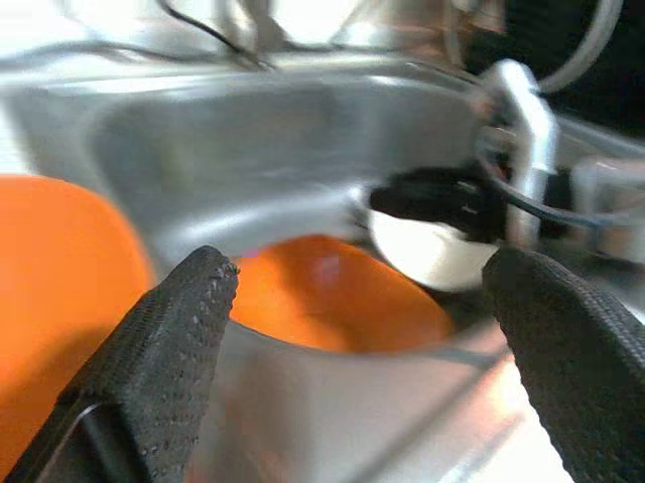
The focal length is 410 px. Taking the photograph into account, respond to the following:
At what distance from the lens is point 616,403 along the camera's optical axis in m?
0.061

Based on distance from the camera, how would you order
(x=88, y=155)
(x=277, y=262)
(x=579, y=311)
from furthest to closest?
(x=277, y=262), (x=88, y=155), (x=579, y=311)

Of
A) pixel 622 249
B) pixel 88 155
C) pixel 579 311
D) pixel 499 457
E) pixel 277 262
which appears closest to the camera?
pixel 579 311

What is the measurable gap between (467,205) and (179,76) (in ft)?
1.034

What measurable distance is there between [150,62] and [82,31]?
6.5cm

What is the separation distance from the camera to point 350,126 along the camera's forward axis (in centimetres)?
54.5

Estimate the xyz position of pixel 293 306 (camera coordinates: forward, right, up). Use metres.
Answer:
(0.335, -0.026, -0.052)

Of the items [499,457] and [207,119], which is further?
[207,119]

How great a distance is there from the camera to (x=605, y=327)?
0.065 meters

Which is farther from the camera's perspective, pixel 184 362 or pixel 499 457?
pixel 499 457

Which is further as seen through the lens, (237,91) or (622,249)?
(237,91)

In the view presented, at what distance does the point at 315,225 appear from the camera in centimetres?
51.7

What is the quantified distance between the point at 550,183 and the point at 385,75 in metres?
0.352

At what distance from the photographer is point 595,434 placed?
0.065m

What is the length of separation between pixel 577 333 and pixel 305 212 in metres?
0.469

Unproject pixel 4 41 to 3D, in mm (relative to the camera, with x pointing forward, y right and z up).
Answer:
(363, -287, 181)

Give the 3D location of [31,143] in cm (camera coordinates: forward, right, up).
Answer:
(27.5, -19.9, 6.8)

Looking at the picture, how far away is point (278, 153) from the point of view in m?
0.497

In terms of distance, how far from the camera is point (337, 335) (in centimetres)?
33.0

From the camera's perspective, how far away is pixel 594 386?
65mm

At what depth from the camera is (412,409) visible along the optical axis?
15.1cm

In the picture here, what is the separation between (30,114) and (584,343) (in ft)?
1.239
